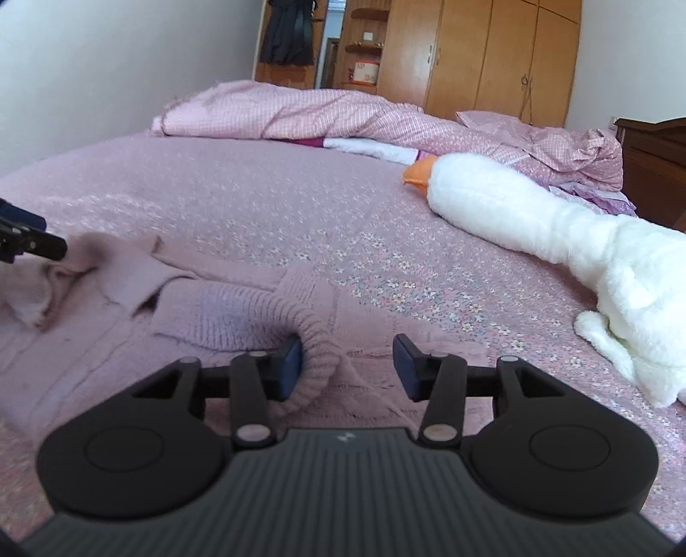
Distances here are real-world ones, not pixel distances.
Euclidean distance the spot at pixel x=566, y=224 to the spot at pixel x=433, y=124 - 67.0 centimetres
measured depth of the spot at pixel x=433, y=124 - 89.3 centimetres
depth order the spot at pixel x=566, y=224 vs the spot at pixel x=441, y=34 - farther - the spot at pixel x=441, y=34
